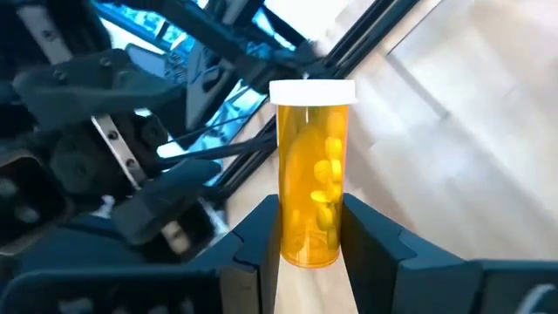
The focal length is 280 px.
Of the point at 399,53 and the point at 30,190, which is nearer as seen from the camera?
the point at 30,190

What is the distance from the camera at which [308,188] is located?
0.296 feet

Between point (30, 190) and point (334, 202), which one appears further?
point (30, 190)

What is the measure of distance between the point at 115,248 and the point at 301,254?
0.353 feet

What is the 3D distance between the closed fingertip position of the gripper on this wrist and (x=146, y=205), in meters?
0.091

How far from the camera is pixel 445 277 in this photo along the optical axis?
0.044 metres

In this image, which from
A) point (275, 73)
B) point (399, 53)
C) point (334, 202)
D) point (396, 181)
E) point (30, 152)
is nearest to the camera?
point (334, 202)

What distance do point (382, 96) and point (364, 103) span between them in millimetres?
37

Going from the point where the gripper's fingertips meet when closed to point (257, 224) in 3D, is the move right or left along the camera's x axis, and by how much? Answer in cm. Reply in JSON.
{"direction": "left", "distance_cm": 1.8}

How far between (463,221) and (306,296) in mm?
263

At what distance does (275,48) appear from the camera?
0.577 metres

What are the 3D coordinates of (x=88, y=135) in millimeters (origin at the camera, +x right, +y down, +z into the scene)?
(-103, -11, 146)

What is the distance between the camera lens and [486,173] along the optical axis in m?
0.321

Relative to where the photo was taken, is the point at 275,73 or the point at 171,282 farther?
the point at 275,73

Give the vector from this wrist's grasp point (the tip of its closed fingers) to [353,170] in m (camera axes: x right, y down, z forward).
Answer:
(0.104, 0.004, 0.359)

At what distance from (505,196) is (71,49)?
1.295ft

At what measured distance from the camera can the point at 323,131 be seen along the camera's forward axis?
8.6cm

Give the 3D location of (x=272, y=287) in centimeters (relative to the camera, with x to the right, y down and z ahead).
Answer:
(-0.4, 3.8, 8.2)

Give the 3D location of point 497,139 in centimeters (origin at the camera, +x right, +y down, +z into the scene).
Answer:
(14.5, -1.2, 19.1)

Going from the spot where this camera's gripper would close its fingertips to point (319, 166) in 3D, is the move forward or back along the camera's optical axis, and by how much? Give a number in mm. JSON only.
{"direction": "back", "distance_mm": 21}

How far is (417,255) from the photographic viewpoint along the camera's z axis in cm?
6.0

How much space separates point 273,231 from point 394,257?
0.106 feet

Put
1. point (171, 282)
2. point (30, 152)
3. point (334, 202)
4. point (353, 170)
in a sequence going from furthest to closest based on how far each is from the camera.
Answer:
point (353, 170)
point (30, 152)
point (334, 202)
point (171, 282)

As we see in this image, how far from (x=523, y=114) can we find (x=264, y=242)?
0.672 feet

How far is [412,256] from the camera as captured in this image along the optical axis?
61 mm

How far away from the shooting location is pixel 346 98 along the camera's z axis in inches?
3.36

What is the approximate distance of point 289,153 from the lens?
3.56 inches
